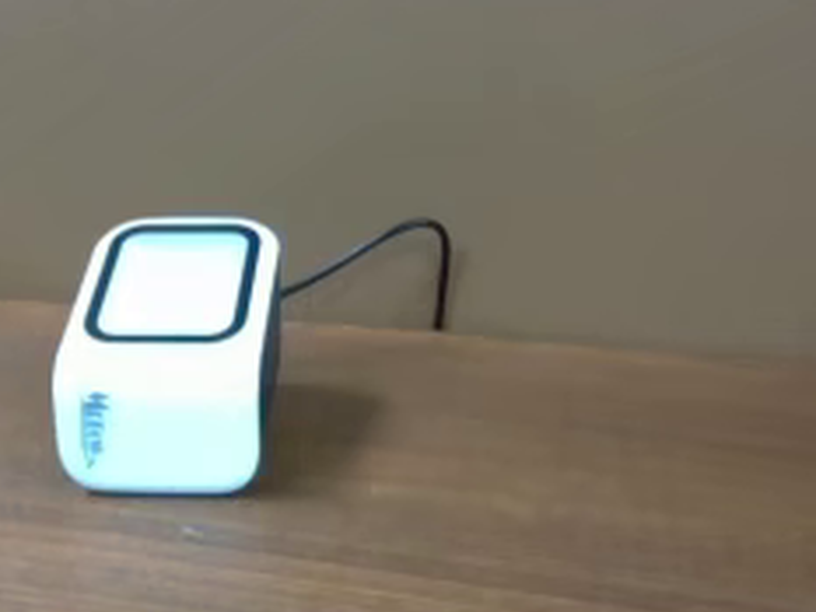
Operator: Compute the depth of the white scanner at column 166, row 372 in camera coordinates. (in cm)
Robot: Around 47.7 cm.
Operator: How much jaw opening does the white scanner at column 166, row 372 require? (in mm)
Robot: Around 94 mm.
